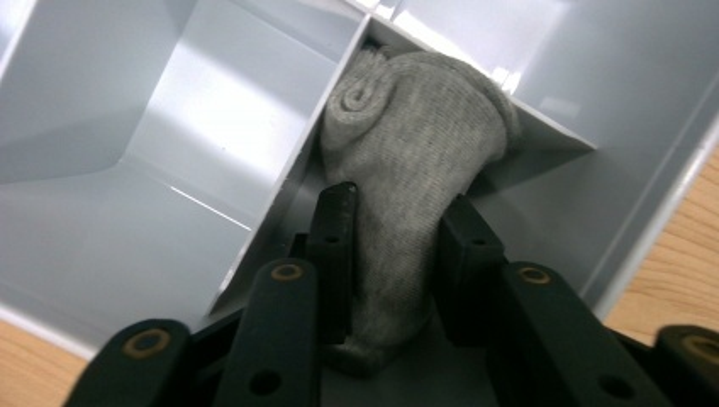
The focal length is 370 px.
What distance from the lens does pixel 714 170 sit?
14.3cm

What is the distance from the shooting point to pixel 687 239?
14.5 centimetres

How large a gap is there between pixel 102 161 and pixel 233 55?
0.189ft

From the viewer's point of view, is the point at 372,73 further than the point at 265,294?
Yes

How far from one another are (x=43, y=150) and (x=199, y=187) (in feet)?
0.150

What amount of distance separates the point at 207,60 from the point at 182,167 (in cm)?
3.9

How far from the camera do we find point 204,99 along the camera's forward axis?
0.132 meters

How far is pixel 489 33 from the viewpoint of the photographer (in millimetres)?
132

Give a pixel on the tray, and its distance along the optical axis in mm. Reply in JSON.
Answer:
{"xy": [153, 128], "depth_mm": 133}

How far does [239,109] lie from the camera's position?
0.133m

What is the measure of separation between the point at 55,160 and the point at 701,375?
0.150m

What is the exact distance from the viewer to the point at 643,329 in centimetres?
14.9

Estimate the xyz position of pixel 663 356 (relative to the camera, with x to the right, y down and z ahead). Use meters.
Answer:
(0.047, 0.024, 0.056)

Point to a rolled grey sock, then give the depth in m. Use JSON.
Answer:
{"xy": [407, 160], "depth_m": 0.089}

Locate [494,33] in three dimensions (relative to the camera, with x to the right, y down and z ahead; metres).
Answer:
(0.049, -0.062, 0.133)

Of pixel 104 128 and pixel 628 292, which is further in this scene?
pixel 628 292

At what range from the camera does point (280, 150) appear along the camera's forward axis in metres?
0.135

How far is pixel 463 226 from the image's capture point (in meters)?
0.079
